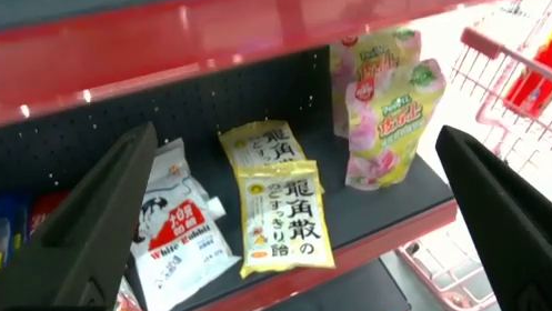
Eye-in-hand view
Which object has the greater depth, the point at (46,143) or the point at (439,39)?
the point at (439,39)
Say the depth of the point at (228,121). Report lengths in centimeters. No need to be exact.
68cm
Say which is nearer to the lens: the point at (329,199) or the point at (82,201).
the point at (82,201)
